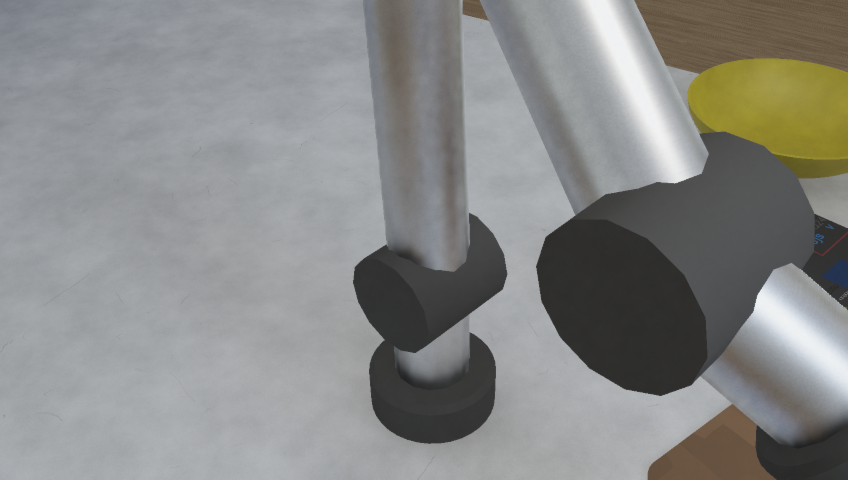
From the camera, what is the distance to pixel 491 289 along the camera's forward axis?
1.762 feet

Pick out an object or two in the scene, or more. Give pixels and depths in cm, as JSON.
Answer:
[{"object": "bowl", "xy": [778, 110], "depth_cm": 88.6}]

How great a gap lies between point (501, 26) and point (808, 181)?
1.926 ft

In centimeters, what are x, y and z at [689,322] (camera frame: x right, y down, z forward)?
(7.7, 2.4, 26.0)

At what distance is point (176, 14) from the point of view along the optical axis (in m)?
1.131

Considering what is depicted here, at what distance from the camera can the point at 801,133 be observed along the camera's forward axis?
86.1cm

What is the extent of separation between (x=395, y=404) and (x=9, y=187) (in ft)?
1.559

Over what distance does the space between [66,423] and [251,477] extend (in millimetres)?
139

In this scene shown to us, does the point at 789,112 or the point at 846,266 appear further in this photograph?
the point at 789,112

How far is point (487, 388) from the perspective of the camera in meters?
0.569

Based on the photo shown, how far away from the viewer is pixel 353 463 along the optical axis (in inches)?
22.21

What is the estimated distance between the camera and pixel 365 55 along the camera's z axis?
40.38 inches

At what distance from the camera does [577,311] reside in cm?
29.3

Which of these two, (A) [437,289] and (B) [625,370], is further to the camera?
(A) [437,289]

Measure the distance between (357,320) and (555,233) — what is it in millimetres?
402

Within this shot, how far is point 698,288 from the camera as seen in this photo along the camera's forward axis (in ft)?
0.838

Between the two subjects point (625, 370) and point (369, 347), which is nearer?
point (625, 370)

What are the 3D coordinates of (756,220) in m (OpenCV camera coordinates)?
(0.103, -0.006, 0.276)
